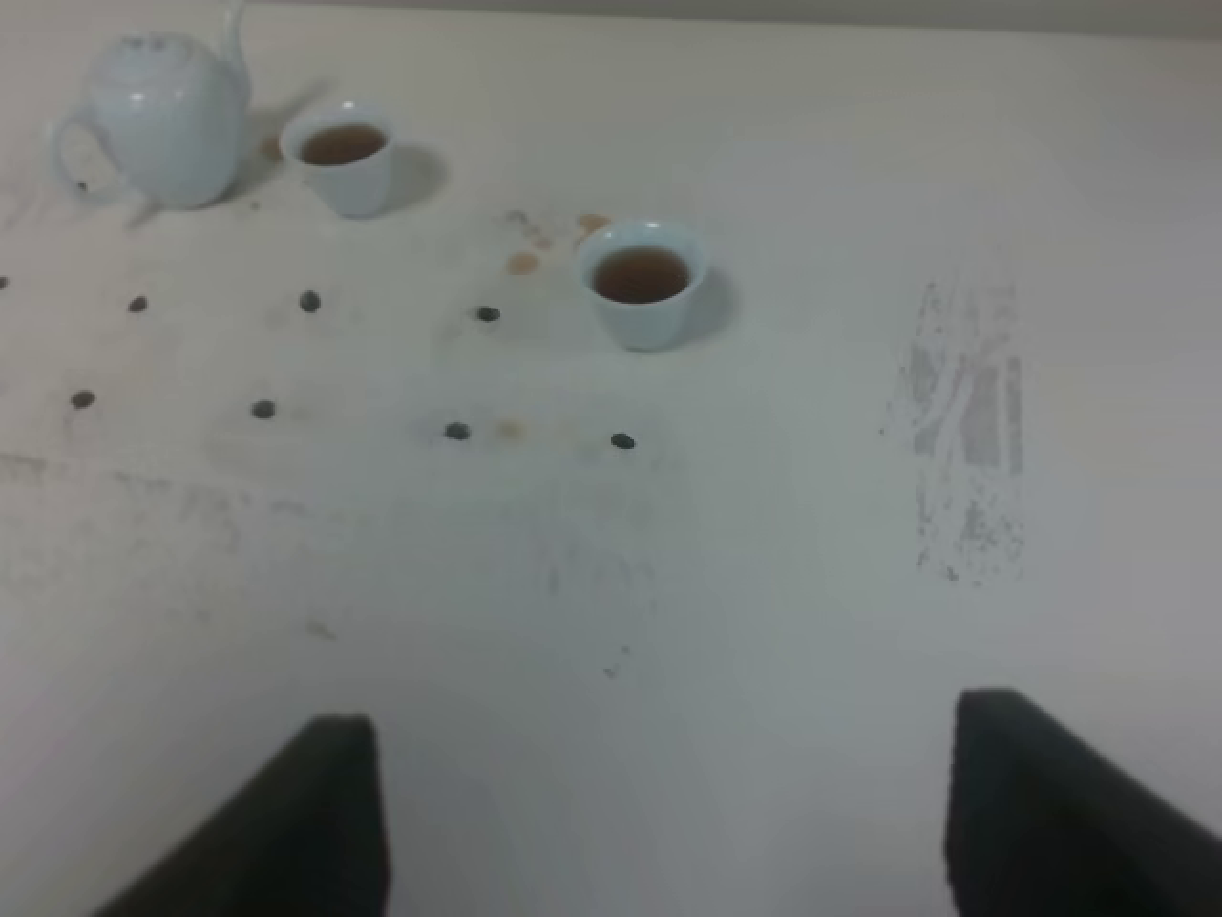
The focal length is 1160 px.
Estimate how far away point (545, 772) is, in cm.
39.5
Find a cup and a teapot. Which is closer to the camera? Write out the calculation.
Cup: at (642, 325), depth ≈ 50.4 cm
Teapot: at (163, 109), depth ≈ 56.5 cm
Depths: 50.4 < 56.5
Closer to the camera: cup
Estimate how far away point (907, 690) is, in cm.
40.5
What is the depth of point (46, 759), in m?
0.413
